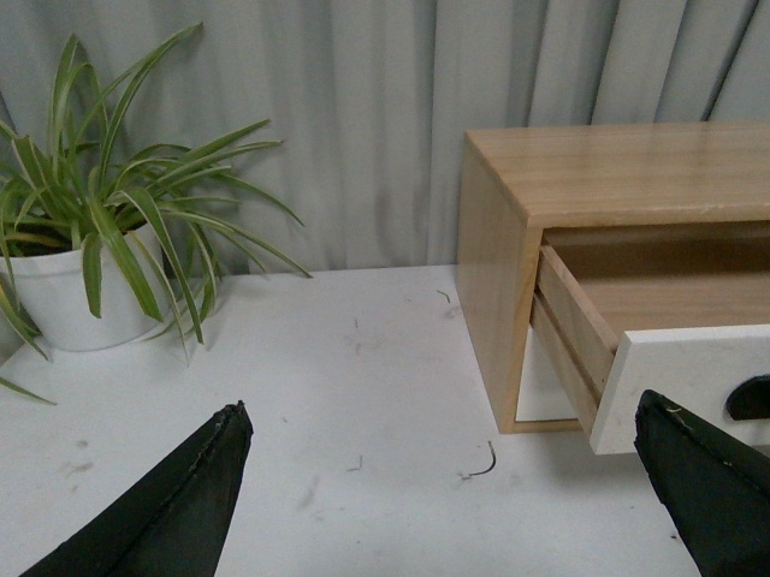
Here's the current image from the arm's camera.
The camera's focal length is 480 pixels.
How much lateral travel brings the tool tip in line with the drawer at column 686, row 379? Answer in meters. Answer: right: 0.139
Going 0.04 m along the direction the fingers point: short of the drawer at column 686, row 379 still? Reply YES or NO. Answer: YES
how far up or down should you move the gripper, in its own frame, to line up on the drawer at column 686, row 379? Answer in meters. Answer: down: 0.083
